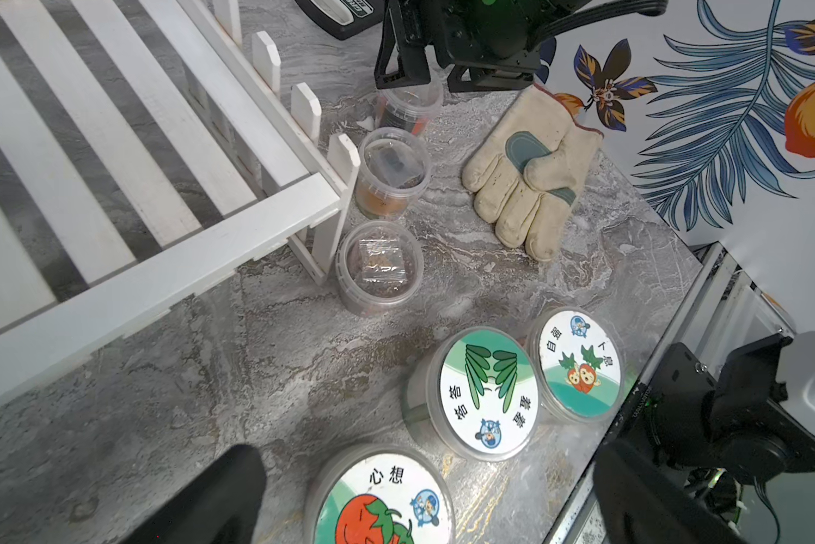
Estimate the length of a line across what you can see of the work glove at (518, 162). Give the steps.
Real span ≈ 13.2 cm
Opposite edges: (487, 138), (573, 205)
Span in the image = √((573 − 487)² + (205 − 138)²) = 109 px
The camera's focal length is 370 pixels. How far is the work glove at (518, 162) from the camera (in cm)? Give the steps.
Distance = focal length × real span ÷ span in the image = 370 × 13.2 ÷ 109 = 44.8 cm
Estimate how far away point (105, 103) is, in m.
0.193
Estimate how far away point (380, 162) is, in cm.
32.7
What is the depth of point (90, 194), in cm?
17.4
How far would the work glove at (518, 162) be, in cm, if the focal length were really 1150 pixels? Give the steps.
Distance = focal length × real span ÷ span in the image = 1150 × 13.2 ÷ 109 = 139.3 cm
